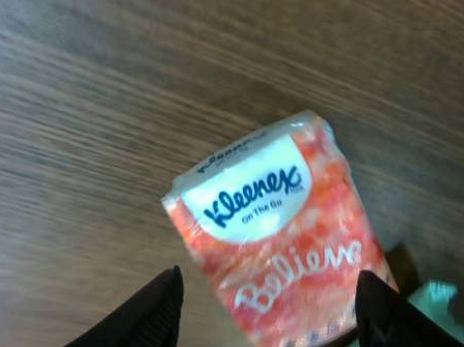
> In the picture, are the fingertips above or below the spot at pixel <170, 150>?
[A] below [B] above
[A] below
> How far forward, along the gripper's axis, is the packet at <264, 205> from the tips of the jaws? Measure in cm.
1.5 cm
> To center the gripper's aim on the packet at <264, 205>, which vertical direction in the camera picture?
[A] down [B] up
[B] up
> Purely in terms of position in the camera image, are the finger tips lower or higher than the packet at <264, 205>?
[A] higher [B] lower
[B] lower
